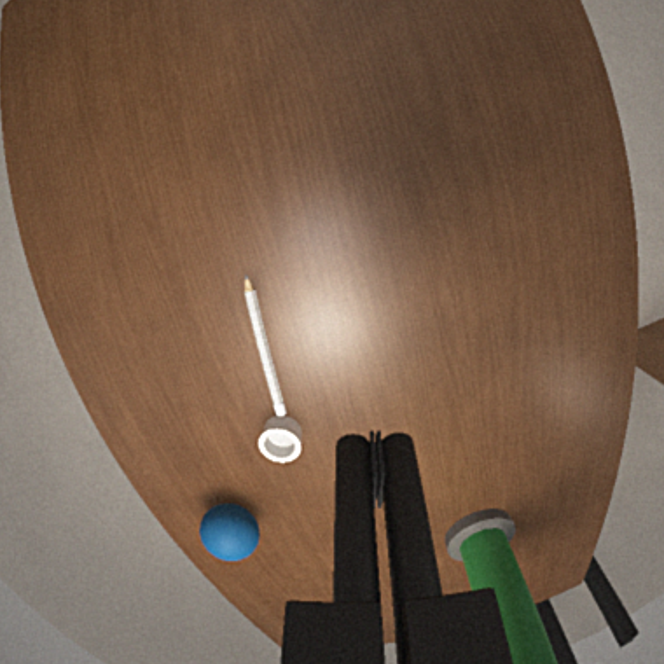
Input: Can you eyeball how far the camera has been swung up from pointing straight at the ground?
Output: 20 degrees
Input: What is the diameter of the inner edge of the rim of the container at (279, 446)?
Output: 2.9 centimeters
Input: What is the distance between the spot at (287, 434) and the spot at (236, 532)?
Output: 13.0 centimeters
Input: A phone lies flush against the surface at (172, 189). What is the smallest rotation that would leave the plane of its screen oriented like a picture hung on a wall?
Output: 90 degrees
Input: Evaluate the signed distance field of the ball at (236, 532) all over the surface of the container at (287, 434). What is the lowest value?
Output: 8.7 centimeters
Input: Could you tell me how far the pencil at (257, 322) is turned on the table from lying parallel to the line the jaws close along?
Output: 81 degrees
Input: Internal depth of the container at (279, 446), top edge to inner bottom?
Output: 1.7 centimeters
